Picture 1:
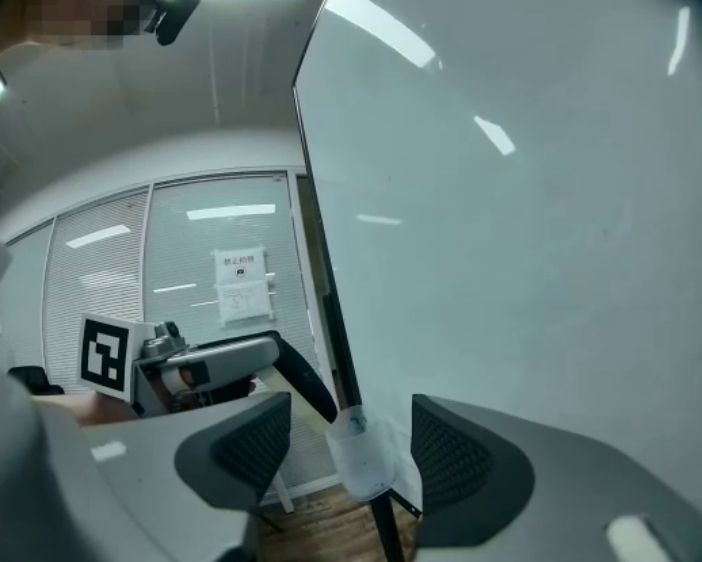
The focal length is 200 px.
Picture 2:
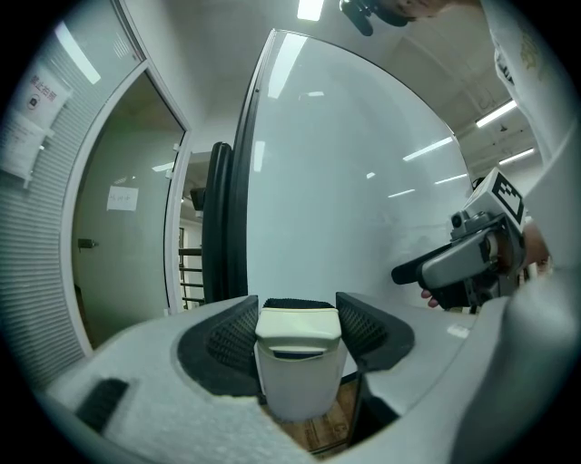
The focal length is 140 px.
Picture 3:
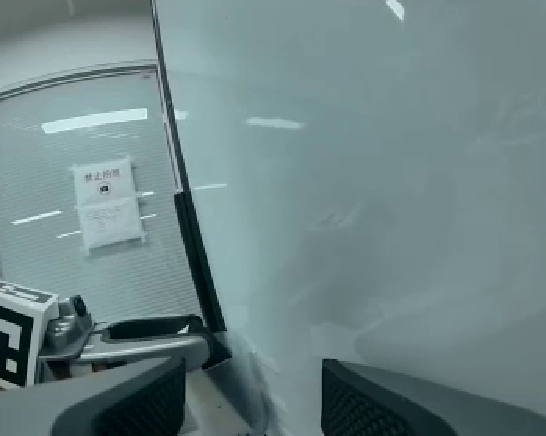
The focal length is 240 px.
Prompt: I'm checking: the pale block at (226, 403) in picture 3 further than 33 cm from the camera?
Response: no

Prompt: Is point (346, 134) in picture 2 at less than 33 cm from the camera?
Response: yes

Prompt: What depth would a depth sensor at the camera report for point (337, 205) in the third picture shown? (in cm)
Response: It's about 9.7 cm away.

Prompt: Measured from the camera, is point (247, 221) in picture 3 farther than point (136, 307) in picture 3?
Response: no

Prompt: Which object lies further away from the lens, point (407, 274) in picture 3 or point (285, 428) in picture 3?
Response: Point (285, 428) in picture 3 is further.

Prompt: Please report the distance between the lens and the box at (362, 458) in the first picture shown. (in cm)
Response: Around 17.5 cm.

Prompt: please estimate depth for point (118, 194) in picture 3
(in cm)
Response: That's 108.3 cm.

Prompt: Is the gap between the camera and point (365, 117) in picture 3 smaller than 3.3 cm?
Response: no

